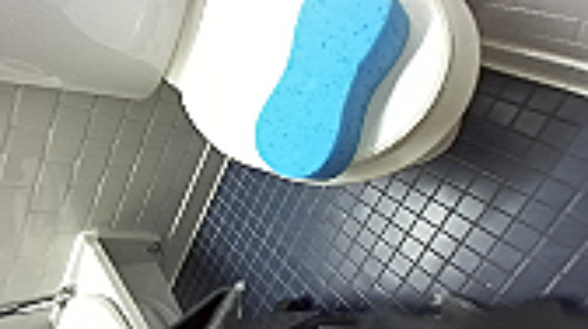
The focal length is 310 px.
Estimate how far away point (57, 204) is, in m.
0.863
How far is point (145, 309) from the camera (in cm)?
95.8
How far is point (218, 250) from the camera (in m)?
1.183
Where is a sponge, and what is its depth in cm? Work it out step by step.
Pixel: (327, 89)
Edges: (288, 68), (370, 100)
Apparent size = √((370 − 288)² + (100 − 68)²) = 88 px
True size ≈ 10.0 cm
Depth = focal length × true size ÷ apparent size = 310 × 10.0 ÷ 88 = 35.2 cm
